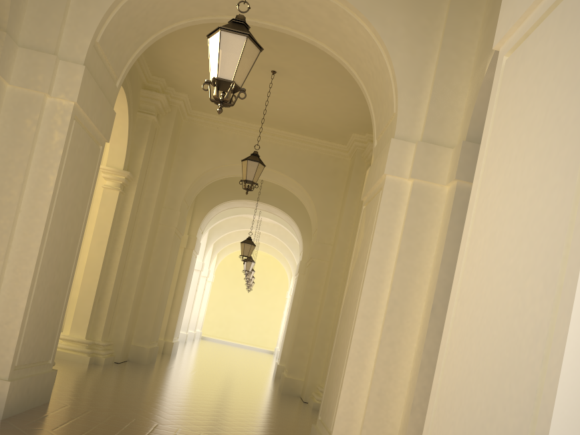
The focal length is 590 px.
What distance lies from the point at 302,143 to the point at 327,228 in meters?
2.29

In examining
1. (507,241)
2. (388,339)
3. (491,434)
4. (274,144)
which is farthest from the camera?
(274,144)

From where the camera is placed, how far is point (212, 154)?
15516mm

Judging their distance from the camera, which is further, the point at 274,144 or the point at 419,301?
the point at 274,144

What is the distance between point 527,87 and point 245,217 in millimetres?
26088

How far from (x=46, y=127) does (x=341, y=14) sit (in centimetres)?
372

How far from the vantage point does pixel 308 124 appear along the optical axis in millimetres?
14693

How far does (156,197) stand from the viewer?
14216 mm

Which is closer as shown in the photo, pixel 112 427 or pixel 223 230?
pixel 112 427

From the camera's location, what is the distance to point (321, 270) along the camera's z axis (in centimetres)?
1515

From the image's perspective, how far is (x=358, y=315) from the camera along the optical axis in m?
6.54

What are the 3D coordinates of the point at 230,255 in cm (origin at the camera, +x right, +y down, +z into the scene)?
(-427, 272, 4176)

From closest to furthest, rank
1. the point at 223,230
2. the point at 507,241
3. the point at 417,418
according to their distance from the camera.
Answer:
the point at 507,241, the point at 417,418, the point at 223,230

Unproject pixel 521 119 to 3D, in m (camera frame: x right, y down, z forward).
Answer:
(1.19, -0.50, 3.12)

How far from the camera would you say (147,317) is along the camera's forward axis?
577 inches

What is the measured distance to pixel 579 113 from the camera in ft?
8.17

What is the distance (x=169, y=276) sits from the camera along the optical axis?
15652 mm

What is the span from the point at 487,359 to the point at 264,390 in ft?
40.0

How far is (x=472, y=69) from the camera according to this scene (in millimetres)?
6999

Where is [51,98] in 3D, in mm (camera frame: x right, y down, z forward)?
(-2652, -1306, 6761)

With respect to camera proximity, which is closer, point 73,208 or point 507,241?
point 507,241

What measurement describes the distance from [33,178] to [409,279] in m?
4.33

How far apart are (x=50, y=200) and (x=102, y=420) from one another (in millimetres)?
2768
